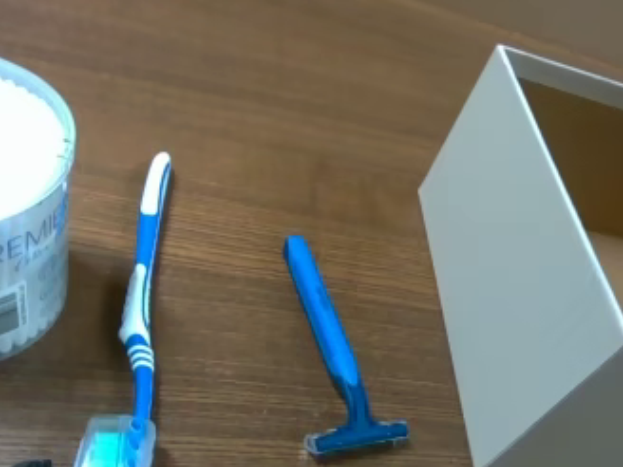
distance from camera to the point at 354,424: 10 inches
the point at 42,12 depth estimate: 16 inches
line length the point at 27,105 to the point at 396,416: 7 inches
the point at 27,105 depth from viewpoint: 9 inches
